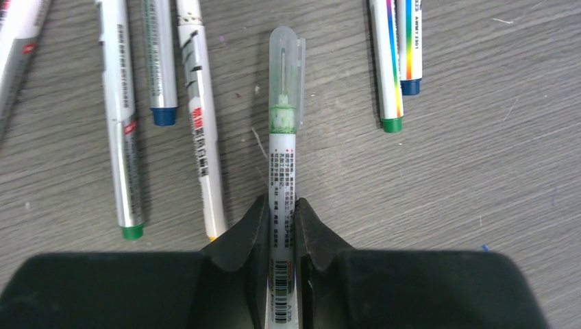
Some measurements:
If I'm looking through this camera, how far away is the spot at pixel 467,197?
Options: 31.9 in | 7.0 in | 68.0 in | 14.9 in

7.0 in

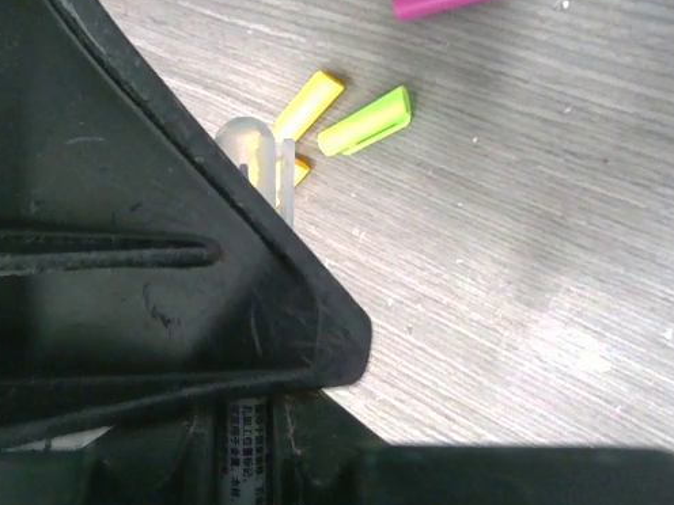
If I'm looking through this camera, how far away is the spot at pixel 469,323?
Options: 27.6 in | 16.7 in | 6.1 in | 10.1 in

10.1 in

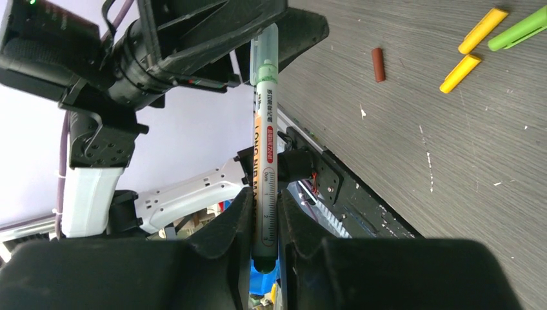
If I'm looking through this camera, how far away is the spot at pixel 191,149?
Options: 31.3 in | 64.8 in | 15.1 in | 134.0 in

31.3 in

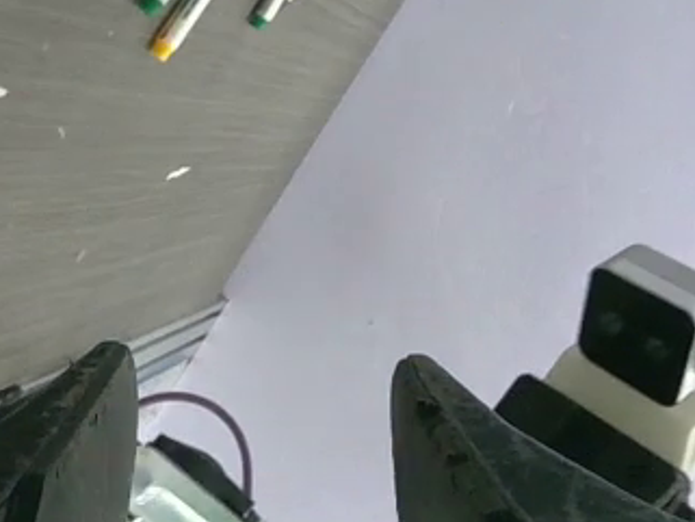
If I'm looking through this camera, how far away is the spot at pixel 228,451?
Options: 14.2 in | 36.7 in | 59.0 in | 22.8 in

36.7 in

